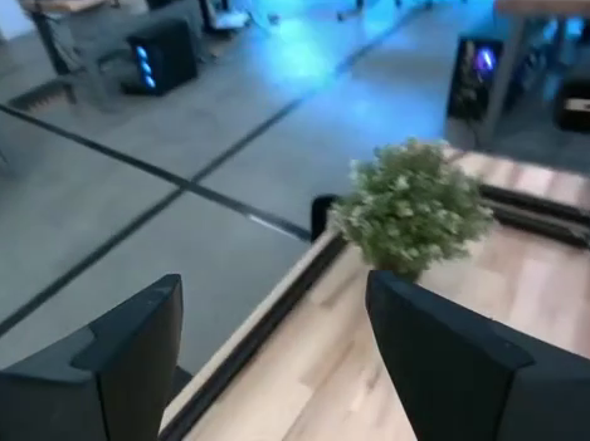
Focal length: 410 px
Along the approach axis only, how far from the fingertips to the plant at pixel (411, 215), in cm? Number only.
36.2
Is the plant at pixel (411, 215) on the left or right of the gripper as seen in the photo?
right
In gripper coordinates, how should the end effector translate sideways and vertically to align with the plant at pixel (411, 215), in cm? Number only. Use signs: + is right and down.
(19.9, 10.6)
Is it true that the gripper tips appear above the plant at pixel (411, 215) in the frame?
no
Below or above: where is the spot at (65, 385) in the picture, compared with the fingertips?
below
